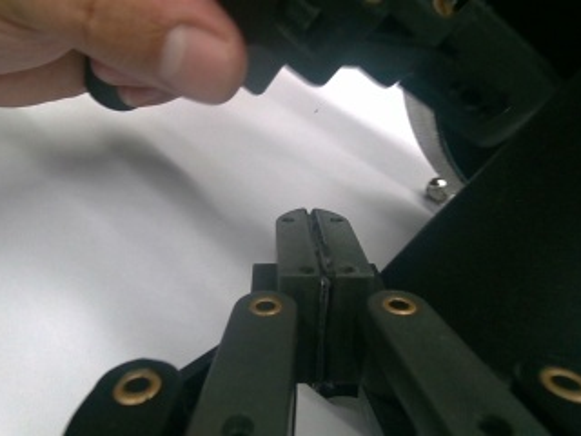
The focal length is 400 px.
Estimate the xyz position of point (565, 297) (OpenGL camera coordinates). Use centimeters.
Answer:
(6.6, -1.9, -9.7)

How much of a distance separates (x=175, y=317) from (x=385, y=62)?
100 mm

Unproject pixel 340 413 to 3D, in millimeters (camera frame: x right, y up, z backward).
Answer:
(13, -51, -103)

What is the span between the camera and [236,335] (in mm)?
62

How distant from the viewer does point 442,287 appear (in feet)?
0.283

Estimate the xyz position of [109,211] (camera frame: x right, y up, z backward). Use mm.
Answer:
(-72, 3, -155)

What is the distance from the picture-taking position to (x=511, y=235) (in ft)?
0.277

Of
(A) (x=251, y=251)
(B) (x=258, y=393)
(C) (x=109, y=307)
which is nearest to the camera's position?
(B) (x=258, y=393)

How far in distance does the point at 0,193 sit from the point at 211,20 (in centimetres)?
12.5

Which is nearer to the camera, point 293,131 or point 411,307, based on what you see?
point 411,307

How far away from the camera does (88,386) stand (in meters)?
0.114

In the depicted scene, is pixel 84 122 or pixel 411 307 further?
pixel 84 122

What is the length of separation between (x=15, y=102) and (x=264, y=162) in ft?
0.324

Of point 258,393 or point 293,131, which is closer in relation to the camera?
point 258,393

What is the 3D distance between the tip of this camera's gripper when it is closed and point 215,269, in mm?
47

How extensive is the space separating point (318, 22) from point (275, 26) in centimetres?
1.0

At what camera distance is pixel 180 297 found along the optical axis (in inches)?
5.35

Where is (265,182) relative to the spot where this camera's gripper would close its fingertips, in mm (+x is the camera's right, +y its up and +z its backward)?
(-16, 22, -64)

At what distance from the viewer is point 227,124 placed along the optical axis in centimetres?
19.8

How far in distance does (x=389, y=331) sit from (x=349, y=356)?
2.0cm

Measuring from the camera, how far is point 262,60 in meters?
0.101

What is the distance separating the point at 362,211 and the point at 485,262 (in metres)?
0.090

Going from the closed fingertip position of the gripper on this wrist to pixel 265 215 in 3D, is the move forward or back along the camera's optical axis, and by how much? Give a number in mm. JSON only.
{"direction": "forward", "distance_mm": 52}

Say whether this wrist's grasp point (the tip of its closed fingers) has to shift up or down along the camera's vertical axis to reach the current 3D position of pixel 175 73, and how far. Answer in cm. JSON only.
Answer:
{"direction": "up", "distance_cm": 3.9}

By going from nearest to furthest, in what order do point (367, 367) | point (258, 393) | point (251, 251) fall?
point (258, 393), point (367, 367), point (251, 251)

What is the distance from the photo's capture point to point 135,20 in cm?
8.2

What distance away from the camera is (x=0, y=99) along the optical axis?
12.7 centimetres
